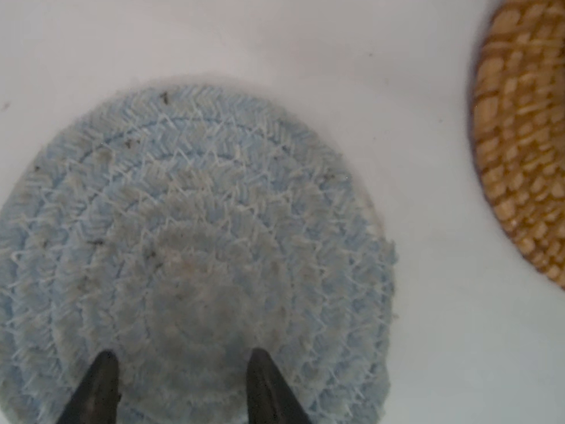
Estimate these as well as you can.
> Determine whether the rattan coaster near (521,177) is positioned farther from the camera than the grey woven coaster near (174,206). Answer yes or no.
yes
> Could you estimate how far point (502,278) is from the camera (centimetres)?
13.3
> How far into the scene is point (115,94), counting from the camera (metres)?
0.089
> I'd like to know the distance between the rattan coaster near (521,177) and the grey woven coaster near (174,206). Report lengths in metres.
0.094
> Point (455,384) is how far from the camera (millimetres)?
134
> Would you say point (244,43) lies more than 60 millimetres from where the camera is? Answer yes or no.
yes
